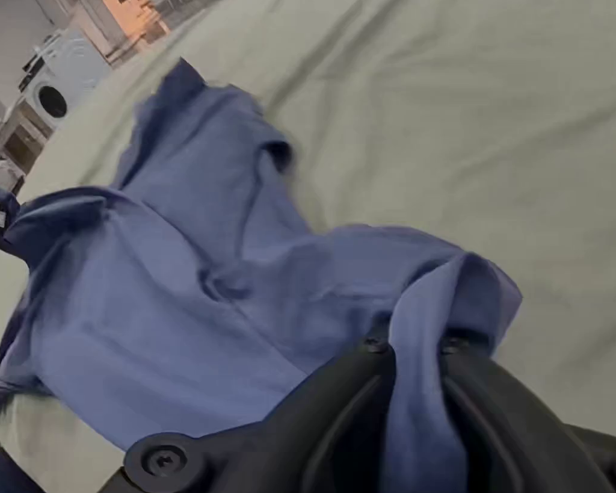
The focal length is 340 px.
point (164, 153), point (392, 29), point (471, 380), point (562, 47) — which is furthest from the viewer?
point (164, 153)

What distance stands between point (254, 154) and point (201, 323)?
120mm

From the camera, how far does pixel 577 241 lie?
126 millimetres

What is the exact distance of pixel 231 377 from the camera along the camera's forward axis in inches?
6.50

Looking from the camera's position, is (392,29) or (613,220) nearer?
(613,220)

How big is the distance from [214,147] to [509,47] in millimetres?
249

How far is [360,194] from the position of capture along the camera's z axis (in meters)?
0.205

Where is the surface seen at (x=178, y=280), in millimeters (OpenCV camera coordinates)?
(-78, 22, 202)

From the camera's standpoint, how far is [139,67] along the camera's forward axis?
800 mm

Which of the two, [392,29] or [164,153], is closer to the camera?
[392,29]

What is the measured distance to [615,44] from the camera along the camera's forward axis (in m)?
0.151

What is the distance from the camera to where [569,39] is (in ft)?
0.576

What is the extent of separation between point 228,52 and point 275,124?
286mm

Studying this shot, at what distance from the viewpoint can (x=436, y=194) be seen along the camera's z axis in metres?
0.179

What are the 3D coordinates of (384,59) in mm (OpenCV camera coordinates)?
(61, -164, 266)

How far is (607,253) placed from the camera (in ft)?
0.379

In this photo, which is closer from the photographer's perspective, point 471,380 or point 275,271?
point 471,380

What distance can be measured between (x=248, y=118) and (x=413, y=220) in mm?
159

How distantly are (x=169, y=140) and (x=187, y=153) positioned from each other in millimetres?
96

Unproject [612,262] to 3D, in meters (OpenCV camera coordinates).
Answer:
(0.135, 0.014, 0.113)

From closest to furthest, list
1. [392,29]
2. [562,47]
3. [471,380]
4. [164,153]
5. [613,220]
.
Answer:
[471,380] → [613,220] → [562,47] → [392,29] → [164,153]

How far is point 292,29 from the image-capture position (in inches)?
16.07

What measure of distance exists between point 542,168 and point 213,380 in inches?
8.19
